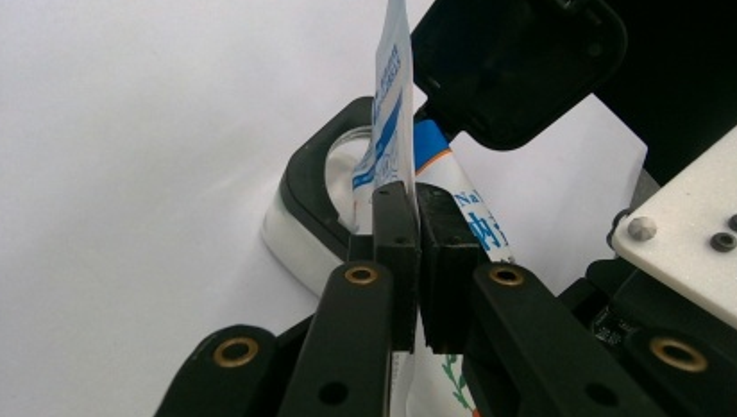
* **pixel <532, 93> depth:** 16.6 centimetres
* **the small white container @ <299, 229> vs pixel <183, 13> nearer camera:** the small white container @ <299, 229>
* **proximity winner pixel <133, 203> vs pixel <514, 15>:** pixel <514, 15>
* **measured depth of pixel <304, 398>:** 4.8 centimetres
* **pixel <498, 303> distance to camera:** 6.5 centimetres
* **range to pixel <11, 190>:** 18.7 centimetres
